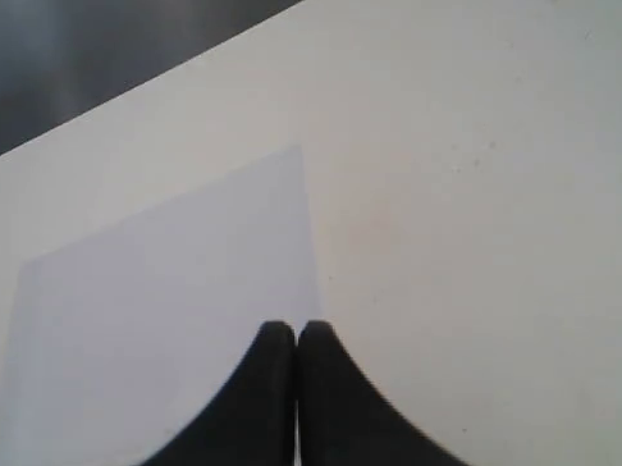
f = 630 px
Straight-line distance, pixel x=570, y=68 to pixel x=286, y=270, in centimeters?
21.5 centimeters
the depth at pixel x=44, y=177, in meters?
0.612 meters
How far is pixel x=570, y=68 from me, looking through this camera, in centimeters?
38.9 centimeters
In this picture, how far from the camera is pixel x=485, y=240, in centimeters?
36.6 centimeters
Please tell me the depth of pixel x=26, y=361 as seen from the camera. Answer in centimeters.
50.7 centimeters
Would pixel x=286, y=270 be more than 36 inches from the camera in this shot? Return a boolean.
False
